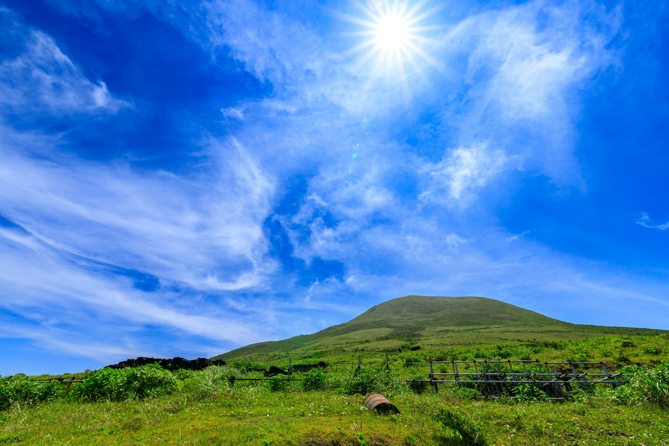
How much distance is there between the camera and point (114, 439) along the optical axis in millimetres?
10125

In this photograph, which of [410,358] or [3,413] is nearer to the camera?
[3,413]

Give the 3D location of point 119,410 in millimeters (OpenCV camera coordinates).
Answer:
(-10502, 9188, 13906)

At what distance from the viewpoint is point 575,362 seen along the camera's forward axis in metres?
25.1

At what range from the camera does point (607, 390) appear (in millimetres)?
14891

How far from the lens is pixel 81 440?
1012 cm

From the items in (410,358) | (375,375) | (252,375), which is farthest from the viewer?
(410,358)

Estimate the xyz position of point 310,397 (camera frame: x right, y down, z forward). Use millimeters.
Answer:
(-1466, 10779, 17516)

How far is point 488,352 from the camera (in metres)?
49.0

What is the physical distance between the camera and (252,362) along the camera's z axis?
59.7m

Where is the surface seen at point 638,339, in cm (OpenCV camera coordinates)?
(4219, 1612, 3944)

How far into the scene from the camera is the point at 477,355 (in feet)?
155

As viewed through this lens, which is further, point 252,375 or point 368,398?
point 252,375

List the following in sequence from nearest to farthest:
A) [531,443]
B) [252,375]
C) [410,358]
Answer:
[531,443] → [252,375] → [410,358]

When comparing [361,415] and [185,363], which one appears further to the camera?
[185,363]

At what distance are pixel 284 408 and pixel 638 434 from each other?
14.3m

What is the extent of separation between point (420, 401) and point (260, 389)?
10.9 m

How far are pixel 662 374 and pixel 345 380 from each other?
1673cm

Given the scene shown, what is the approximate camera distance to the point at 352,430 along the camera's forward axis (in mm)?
10648

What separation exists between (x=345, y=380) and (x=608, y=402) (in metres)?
14.3

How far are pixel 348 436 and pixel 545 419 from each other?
8.80 meters

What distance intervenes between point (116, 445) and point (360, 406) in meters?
10.3

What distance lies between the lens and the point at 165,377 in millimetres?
17578
